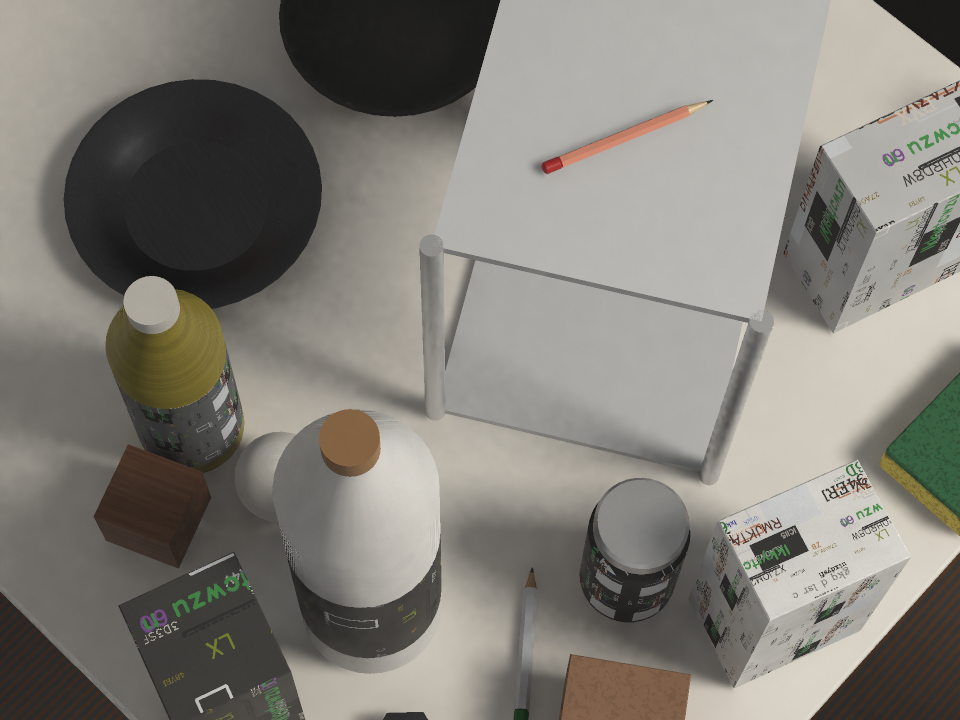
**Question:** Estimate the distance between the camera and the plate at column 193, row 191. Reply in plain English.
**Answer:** The plate at column 193, row 191 sits about 1.45 m away.

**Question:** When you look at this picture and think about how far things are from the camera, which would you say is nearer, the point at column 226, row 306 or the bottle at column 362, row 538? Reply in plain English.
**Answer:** It's the bottle at column 362, row 538.

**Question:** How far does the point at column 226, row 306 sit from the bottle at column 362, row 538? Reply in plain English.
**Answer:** Just about 0.36 m.

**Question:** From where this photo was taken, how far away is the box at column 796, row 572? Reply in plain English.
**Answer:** It's about 1.19 m away.

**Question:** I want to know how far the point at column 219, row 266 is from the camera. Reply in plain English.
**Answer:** Around 1.43 m.

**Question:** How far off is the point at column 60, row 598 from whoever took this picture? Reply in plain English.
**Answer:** 1.35 m.

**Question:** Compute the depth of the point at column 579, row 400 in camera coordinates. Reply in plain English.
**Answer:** It's 1.40 m away.

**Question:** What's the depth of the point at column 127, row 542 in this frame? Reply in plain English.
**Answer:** Its depth is about 1.35 m.

